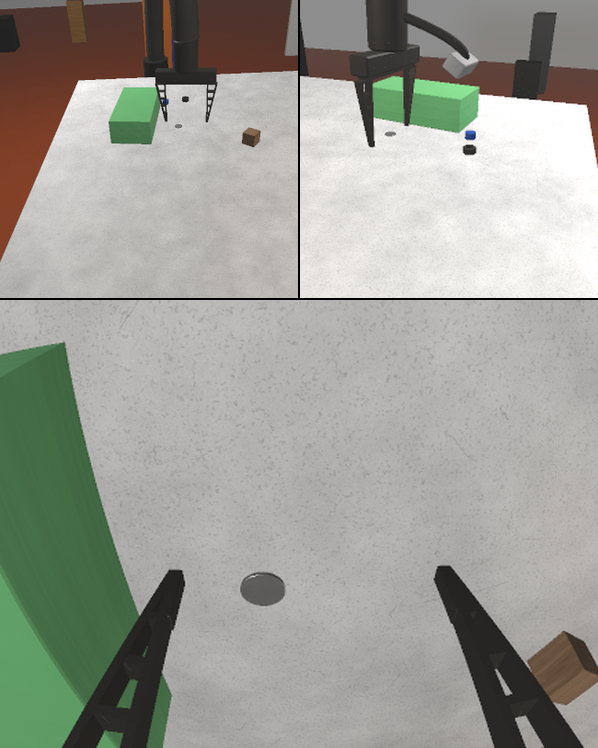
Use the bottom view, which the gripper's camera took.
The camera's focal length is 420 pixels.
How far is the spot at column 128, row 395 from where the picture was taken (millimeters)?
126 millimeters
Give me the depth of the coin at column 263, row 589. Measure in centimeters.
18 centimeters
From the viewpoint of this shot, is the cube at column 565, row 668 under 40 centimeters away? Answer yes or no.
yes
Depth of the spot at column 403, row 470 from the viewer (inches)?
6 inches
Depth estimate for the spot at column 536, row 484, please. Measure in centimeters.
15 centimeters
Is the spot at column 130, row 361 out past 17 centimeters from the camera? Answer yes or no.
no
